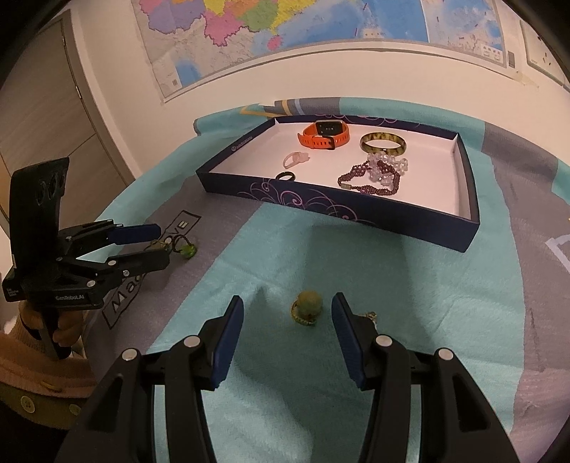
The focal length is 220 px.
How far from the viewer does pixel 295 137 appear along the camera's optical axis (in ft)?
1.029

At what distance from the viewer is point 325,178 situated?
0.221m

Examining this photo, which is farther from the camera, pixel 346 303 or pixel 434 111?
pixel 434 111

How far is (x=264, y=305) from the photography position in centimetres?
14.4

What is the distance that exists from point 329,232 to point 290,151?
16.4 centimetres

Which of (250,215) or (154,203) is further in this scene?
(154,203)

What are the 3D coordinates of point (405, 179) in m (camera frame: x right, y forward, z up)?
(0.123, 0.194, 0.069)

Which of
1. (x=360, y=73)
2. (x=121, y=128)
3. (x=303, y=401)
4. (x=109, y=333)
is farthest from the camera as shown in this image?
(x=121, y=128)

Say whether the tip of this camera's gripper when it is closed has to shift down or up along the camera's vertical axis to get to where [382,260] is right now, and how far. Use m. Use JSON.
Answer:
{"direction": "up", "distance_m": 0.026}

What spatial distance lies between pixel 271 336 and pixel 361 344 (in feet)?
0.224

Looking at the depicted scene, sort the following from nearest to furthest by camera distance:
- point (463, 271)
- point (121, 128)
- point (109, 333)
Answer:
point (463, 271), point (109, 333), point (121, 128)

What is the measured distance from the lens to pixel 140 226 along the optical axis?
0.191 m

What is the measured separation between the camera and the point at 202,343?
7.3 centimetres

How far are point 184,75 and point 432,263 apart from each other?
708 millimetres

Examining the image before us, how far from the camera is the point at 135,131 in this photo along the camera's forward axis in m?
0.813

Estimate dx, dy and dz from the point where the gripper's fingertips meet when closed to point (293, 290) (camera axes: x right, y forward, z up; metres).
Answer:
(0.003, 0.018, 0.006)

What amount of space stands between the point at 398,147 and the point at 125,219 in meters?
0.421

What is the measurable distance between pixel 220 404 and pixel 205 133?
24.51 inches

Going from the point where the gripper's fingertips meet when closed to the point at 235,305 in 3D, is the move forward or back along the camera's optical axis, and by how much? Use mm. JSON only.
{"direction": "back", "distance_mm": 23}

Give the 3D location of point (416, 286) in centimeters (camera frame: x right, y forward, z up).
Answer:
(8.6, 12.4, -2.7)

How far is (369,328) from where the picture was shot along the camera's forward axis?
84 millimetres

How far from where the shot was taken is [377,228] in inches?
6.45

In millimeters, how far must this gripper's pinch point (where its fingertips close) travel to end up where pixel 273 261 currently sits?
47

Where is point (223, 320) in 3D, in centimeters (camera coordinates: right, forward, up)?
(-2.8, 9.2, -3.4)

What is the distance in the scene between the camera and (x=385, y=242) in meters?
0.154

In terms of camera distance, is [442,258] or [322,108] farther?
[322,108]

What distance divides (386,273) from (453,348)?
7.0cm
